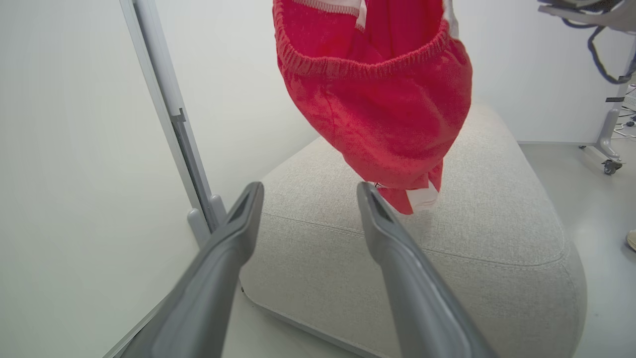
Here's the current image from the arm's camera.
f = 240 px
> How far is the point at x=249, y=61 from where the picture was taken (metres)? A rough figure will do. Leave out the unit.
0.82
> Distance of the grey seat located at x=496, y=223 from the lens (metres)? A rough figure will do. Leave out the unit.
0.32
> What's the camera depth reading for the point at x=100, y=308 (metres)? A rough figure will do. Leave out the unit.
0.48
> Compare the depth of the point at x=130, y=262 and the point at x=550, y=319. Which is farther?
point at x=130, y=262
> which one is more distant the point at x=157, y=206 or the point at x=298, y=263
point at x=157, y=206
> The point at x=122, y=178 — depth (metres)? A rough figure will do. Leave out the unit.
0.50
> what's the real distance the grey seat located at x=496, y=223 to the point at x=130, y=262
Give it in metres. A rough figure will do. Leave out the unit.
0.70
